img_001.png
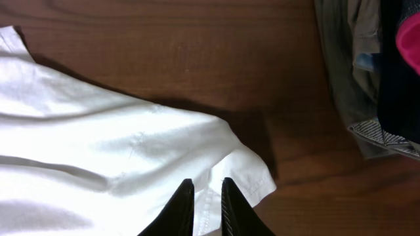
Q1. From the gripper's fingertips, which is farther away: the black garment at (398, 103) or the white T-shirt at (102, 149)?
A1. The white T-shirt

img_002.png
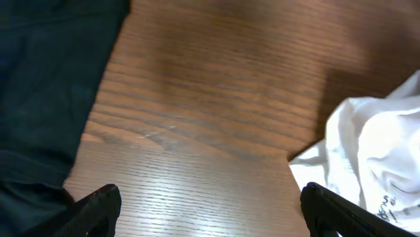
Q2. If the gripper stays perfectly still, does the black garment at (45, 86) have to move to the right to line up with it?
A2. Yes

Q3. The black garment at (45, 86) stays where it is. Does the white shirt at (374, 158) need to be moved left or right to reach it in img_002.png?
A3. Left

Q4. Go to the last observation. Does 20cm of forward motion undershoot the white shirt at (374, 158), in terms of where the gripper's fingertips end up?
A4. No

